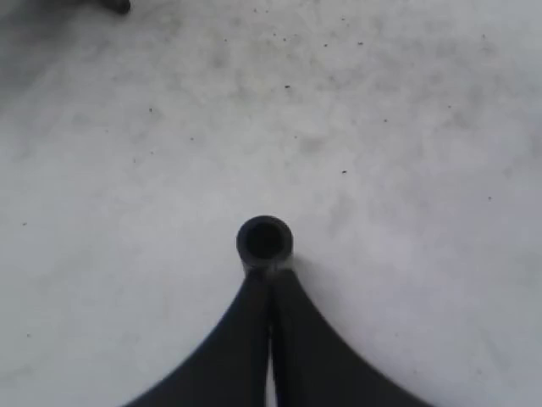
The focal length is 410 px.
Is the spot at (281, 83) less than 0.1 m from the camera? (Y/N)
N.
Is the dark sleeve near (264, 240) less than 0.3 m from the camera? (Y/N)
Y.
Is the spot at (279, 359) less than 0.2 m from the camera? (Y/N)
Y.
Is the spot at (73, 231) less than 0.09 m from the camera? (Y/N)
N.
Is the spot at (134, 156) less than 0.097 m from the camera? (Y/N)
N.
Is the spot at (68, 174) less than 0.08 m from the camera? (Y/N)
N.
Where along the depth axis is the spot at (70, 28), counting from the camera?
Around 0.222 m.
